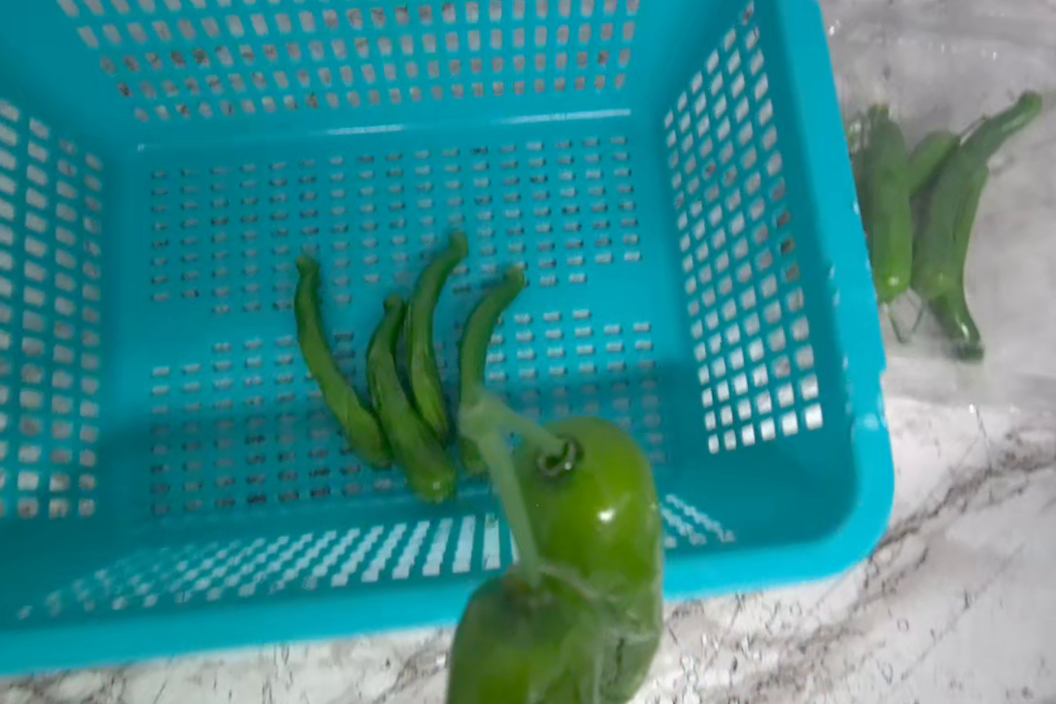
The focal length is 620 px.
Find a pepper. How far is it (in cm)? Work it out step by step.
Location: (343, 400)
Endpoints: (298, 280), (371, 465)
Size in pixels = sqrt((371 - 298)**2 + (465 - 280)**2) = 199 px
Actual size ~ 9.2 cm
Distance from the camera = focal length * actual size / size in pixels = 620 * 9.2 / 199 = 28.7 cm
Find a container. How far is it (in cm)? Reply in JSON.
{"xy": [943, 63], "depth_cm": 34.3}
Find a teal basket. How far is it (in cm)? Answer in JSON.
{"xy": [163, 86], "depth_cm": 29.5}
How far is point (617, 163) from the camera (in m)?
0.328
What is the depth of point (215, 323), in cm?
30.7
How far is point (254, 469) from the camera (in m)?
0.297
